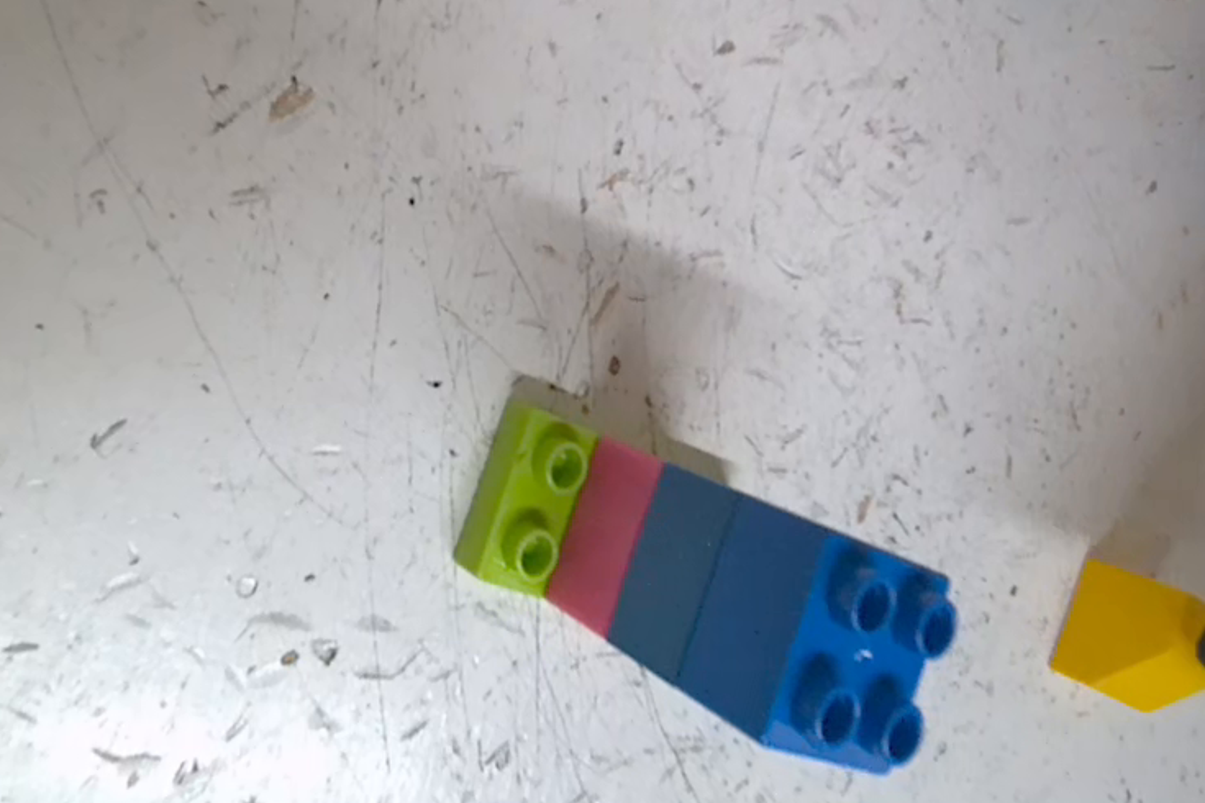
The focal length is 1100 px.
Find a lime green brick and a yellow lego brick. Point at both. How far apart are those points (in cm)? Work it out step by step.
Lime green brick: pixel (540, 449), depth: about 20.3 cm
Yellow lego brick: pixel (1130, 635), depth: about 29.6 cm
Difference across the image: about 17.8 cm
Depth difference = 29.6 - 20.3 = 9.3 cm
Straight-line distance = sqrt(difference across the image^2 + depth difference^2) = sqrt(17.8^2 + 9.3^2) = 20.1 cm
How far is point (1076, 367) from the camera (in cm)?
29.7
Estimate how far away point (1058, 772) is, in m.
0.316
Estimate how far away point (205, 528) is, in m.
0.185
